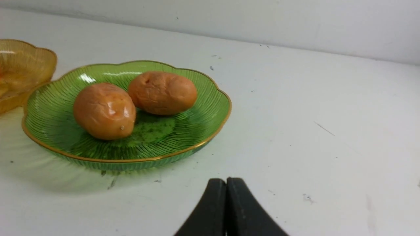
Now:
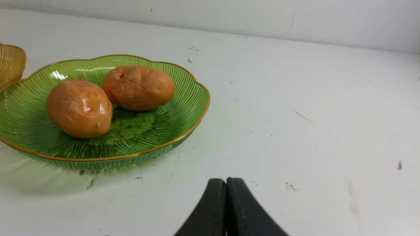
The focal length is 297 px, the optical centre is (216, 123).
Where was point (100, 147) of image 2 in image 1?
[122, 149]
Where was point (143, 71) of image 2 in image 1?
[168, 77]
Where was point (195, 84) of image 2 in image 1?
[217, 92]
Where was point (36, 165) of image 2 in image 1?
[61, 164]
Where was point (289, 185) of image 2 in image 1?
[307, 196]
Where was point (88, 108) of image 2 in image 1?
[113, 111]
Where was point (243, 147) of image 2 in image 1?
[263, 156]
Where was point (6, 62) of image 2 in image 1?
[37, 63]
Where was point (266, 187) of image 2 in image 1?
[285, 198]
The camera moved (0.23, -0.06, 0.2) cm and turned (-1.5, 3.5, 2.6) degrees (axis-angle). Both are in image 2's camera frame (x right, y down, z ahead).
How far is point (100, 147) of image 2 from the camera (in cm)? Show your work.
In image 1: (122, 149)
Lens distortion: small
Without the rotation = (122, 149) rotated by (1.5, -3.5, -2.6) degrees = (103, 146)
Shift in x = 103 - 100 = 3 px, too small to triangulate
Depth ≈ 34.7 cm
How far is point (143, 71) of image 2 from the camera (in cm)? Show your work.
In image 1: (168, 77)
Lens distortion: small
Without the rotation = (168, 77) rotated by (1.5, -3.5, -2.6) degrees = (147, 71)
Shift in x = 147 - 143 = 4 px, too small to triangulate
Depth ≈ 37.5 cm
